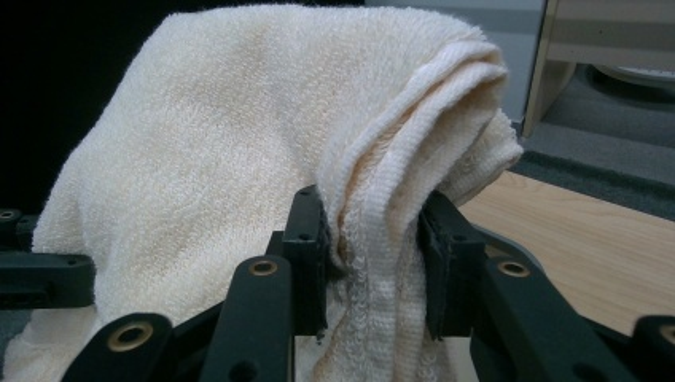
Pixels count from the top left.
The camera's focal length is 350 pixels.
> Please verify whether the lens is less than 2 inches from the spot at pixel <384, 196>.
No
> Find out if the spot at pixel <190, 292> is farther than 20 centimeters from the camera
No
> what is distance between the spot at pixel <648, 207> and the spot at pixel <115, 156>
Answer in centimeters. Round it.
143 centimeters
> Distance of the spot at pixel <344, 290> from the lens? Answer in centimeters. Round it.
9 centimeters
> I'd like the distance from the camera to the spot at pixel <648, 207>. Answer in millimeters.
1080 millimeters
